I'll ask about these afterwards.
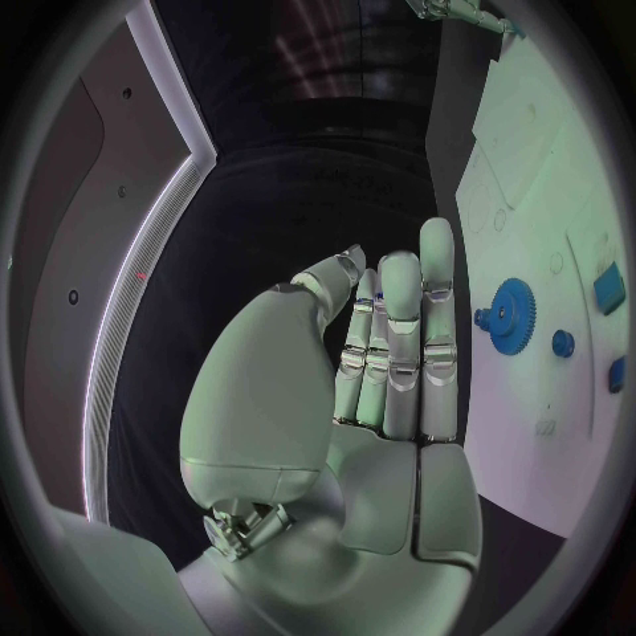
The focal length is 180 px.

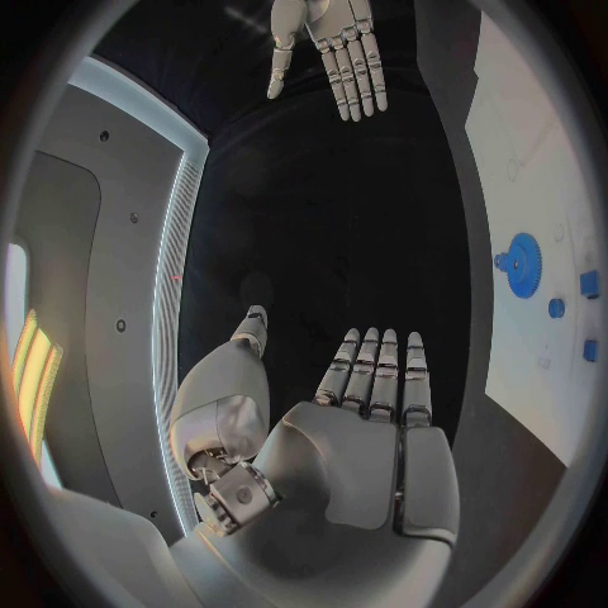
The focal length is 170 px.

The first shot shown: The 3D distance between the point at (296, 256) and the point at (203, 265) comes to 571 millimeters.
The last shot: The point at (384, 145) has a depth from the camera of 612 millimeters.
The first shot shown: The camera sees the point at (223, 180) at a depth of 1131 millimeters.
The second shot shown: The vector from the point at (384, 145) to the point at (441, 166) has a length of 268 millimeters.
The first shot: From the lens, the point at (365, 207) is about 789 millimeters away.
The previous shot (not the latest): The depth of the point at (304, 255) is 770 millimeters.
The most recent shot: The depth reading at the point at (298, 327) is 743 millimeters.
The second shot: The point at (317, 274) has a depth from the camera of 724 millimeters.
